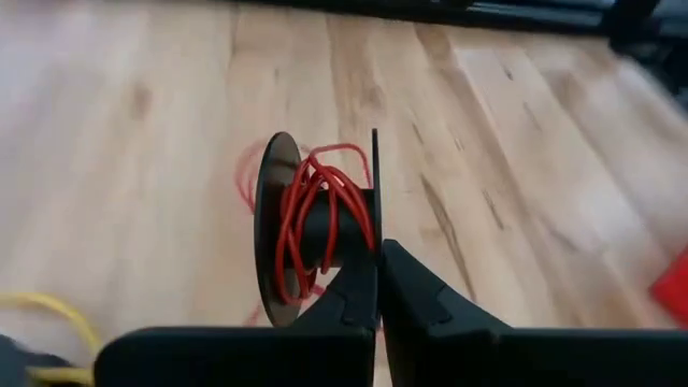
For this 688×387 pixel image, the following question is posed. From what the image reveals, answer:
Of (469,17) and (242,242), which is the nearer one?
(242,242)

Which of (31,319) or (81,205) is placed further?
(81,205)

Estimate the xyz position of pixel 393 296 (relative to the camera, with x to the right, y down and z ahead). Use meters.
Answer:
(0.011, 0.023, 0.079)

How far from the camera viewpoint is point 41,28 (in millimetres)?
290

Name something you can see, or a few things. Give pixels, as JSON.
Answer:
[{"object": "red cord spool", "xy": [313, 227]}]

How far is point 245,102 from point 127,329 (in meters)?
0.176

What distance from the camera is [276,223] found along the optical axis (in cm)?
10.7

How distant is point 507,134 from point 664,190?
0.433 feet

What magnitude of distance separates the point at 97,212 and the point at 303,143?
135mm

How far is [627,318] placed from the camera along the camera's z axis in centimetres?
20.8

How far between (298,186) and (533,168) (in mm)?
233

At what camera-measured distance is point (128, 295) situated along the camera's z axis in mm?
175

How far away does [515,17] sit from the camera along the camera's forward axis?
39.8 centimetres

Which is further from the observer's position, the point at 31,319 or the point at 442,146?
the point at 442,146

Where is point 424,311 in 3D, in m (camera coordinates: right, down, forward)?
(0.014, 0.021, 0.064)

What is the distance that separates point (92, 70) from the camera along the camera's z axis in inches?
10.60

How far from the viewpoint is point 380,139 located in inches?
10.60

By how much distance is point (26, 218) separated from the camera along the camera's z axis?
191 mm
